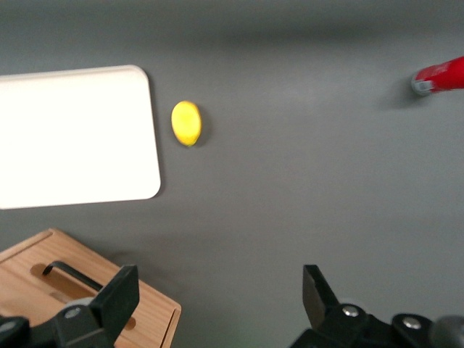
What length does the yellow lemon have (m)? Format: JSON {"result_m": 0.084}
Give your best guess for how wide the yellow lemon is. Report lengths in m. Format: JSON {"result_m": 0.055}
